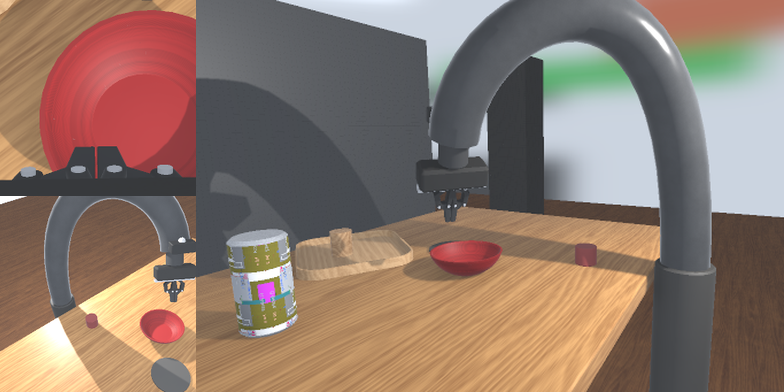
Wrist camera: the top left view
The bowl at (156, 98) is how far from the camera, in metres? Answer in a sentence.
In this image, the depth of the bowl at (156, 98) is roughly 0.256 m.
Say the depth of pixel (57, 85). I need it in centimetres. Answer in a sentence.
Measured from the camera, pixel (57, 85) is 23.1 cm away.
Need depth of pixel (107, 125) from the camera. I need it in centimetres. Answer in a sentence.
Measured from the camera, pixel (107, 125) is 25.2 cm away.
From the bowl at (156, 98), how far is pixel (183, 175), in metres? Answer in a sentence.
Going straight from the bowl at (156, 98) to pixel (183, 175) covers 0.051 m.
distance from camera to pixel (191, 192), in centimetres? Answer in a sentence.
From the viewpoint of this photo, pixel (191, 192) is 6.8 cm away.
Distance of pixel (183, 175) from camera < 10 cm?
No.
